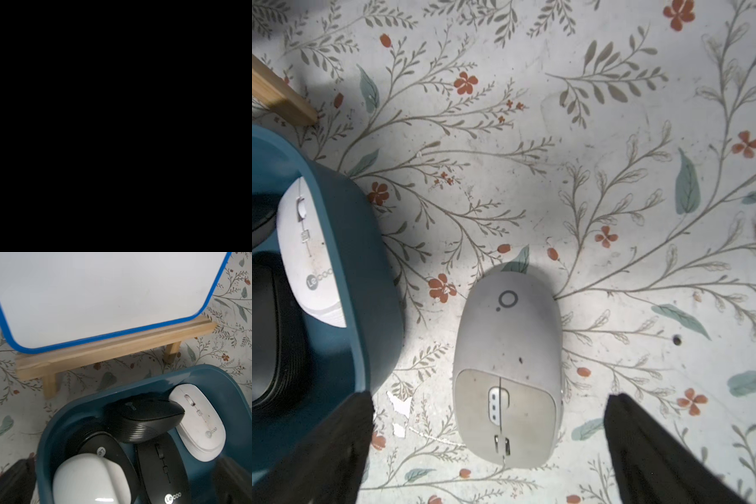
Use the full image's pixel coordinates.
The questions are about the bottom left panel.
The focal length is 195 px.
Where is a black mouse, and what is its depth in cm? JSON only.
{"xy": [163, 482], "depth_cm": 22.0}
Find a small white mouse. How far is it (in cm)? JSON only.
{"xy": [199, 424], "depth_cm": 25.5}
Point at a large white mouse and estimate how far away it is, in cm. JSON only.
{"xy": [93, 488], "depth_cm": 17.6}
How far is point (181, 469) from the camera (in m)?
0.234
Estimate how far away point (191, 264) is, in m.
0.178
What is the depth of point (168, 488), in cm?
21.8
